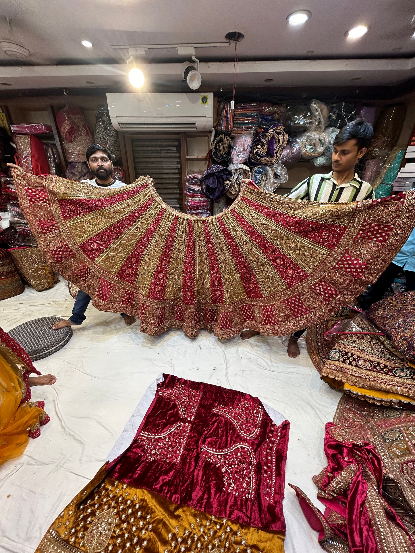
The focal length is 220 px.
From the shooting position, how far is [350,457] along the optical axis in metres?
1.06

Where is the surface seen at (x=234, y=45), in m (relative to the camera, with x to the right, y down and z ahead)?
(0.24, -2.05, 1.93)

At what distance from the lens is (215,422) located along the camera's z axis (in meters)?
1.27

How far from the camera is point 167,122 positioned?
258 centimetres

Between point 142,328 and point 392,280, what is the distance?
238 centimetres

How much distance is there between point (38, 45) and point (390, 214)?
3.18m

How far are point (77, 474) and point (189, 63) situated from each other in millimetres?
3230

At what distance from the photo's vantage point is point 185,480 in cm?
103

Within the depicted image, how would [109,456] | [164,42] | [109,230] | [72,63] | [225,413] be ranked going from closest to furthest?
[109,456], [225,413], [109,230], [164,42], [72,63]

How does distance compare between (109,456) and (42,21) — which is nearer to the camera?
(109,456)

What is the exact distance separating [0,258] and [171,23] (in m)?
2.81

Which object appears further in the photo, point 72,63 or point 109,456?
point 72,63

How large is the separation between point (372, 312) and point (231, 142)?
239 cm

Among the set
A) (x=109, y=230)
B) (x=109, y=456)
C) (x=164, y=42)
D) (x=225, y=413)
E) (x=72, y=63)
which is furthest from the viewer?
(x=72, y=63)

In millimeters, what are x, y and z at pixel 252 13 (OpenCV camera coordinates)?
(321, -1861, 1547)

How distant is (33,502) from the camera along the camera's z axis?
0.96 meters

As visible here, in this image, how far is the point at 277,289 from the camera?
1.55 meters

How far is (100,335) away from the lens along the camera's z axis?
1938mm

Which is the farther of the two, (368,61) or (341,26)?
(368,61)

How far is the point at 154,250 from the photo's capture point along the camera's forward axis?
164 cm

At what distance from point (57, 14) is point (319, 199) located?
90.4 inches

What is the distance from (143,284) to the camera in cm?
170

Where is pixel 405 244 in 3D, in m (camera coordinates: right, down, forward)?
(1.77, -0.29, 1.94)
